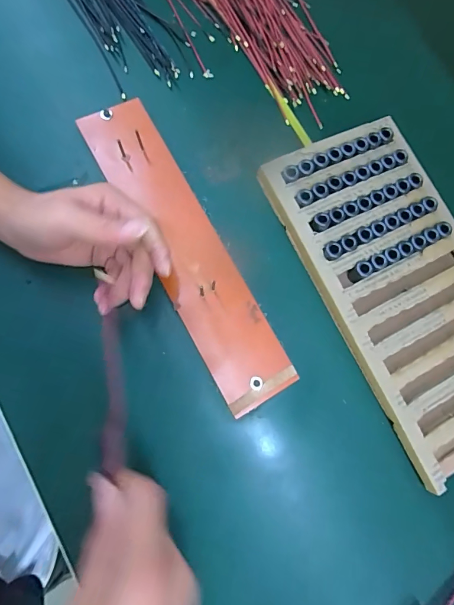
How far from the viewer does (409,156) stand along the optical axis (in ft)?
1.278

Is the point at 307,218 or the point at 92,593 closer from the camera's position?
the point at 92,593

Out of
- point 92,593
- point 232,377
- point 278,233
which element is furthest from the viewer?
point 278,233

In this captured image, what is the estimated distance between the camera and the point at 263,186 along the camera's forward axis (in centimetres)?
39.5

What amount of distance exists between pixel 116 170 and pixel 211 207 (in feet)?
0.352

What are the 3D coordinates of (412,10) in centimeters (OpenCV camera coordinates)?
(43.2, -68.2, 76.3)

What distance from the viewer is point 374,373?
0.359m

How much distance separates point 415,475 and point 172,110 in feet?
1.517

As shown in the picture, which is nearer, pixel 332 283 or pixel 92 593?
pixel 92 593

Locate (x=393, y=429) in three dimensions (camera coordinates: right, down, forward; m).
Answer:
(0.168, 0.124, 0.374)

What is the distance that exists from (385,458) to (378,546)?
0.076 meters

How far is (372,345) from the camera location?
36.2 centimetres

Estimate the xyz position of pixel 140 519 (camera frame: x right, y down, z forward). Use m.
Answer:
(-0.051, 0.130, 0.252)

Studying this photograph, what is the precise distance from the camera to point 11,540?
14.76 inches

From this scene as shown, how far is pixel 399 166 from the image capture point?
0.387 meters

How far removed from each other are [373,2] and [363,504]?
1019 mm

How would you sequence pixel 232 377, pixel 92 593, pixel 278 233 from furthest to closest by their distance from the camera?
1. pixel 278 233
2. pixel 232 377
3. pixel 92 593

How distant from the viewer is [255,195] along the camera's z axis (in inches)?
16.08

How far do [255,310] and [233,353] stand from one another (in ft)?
0.154

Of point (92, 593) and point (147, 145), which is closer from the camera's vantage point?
point (92, 593)

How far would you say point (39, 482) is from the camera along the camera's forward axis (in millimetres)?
357

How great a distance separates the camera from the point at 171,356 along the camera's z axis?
1.228 ft

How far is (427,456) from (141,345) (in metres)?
0.288
